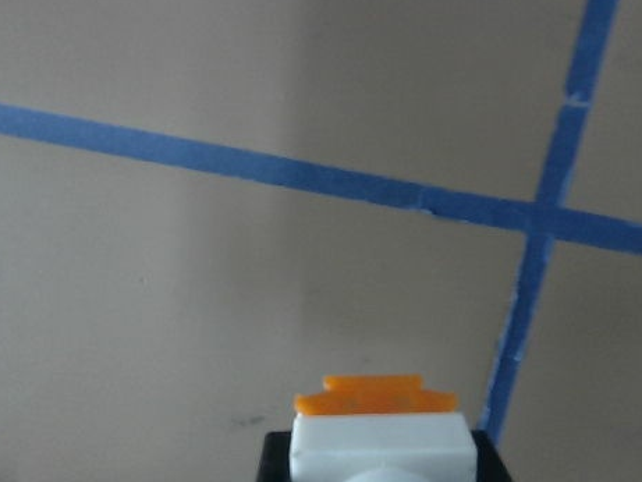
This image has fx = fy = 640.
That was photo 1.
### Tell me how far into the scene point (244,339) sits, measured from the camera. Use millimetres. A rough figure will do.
242

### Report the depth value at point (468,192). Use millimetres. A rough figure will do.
230

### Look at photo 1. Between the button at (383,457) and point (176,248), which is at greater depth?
point (176,248)

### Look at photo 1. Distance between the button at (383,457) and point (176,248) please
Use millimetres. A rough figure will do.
131

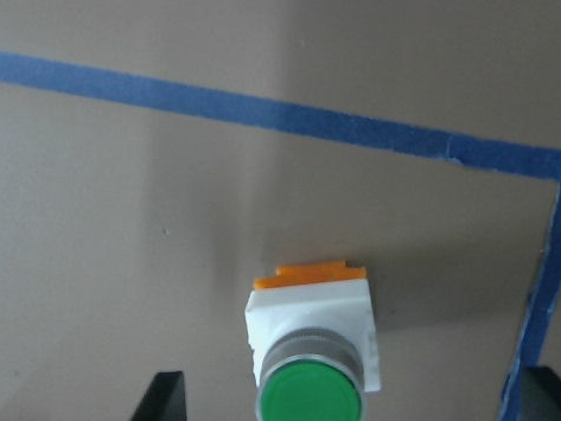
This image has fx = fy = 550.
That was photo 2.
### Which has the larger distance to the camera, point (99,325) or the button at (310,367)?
point (99,325)

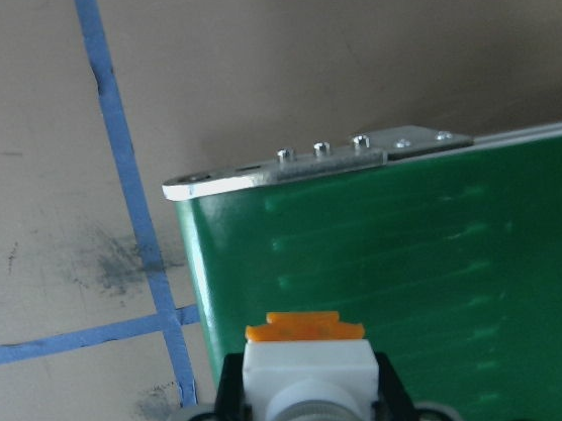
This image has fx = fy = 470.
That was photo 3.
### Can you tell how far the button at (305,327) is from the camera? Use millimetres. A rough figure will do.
153

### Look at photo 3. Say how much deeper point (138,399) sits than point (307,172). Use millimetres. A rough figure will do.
94

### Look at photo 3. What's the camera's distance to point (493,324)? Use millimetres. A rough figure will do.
190

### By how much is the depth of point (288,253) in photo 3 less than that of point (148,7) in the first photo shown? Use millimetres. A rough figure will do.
45

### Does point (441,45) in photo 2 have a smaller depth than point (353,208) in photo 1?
Yes.

